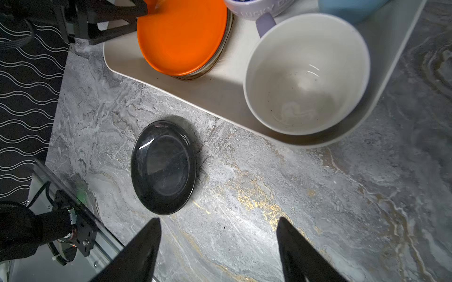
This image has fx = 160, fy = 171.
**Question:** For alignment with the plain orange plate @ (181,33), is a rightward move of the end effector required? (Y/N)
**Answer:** N

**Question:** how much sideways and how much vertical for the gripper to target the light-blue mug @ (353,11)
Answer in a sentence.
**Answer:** It needs 13.7 cm to the right and 12.2 cm up.

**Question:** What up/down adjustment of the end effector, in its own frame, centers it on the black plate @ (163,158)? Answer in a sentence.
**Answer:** The gripper's vertical error to the black plate @ (163,158), expressed in its own frame, is 7.6 cm down.

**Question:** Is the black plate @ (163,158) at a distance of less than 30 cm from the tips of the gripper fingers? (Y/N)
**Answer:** Y

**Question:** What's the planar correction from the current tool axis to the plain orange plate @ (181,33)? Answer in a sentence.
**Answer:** The alignment correction needed for the plain orange plate @ (181,33) in gripper coordinates is 5.6 cm to the left and 11.3 cm up.

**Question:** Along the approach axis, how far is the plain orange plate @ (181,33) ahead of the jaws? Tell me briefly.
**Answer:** Estimated 23.9 cm.

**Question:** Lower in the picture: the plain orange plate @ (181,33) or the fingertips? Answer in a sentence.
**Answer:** The fingertips are lower in the picture.

